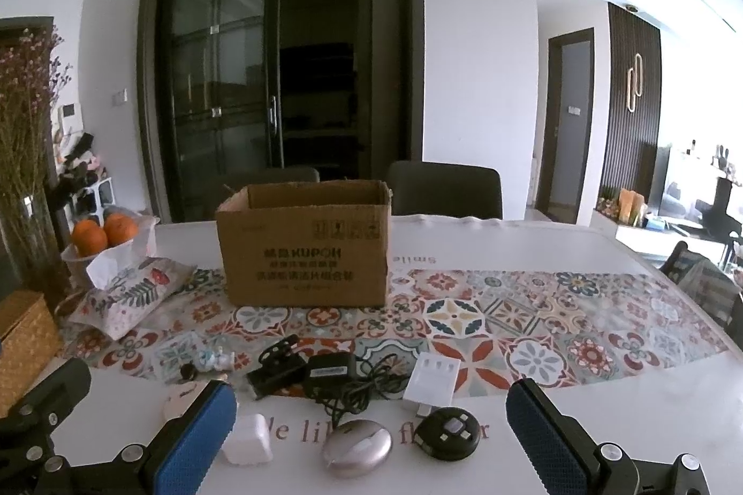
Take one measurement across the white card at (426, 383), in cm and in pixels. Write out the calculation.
Physical size ≈ 4.8 cm
Edges: (409, 378), (454, 392)
Apparent size = √((454 - 409)² + (392 - 378)²) = 47 px
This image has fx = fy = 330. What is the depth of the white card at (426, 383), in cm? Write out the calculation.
Depth = focal length × physical size / apparent size = 330 × 4.8 / 47 = 33.7 cm
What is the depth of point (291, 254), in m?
0.421
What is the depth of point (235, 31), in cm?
125.1
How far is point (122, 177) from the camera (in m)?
1.525
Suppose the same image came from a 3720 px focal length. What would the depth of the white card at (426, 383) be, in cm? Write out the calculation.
Depth = focal length × physical size / apparent size = 3720 × 4.8 / 47 = 379.9 cm
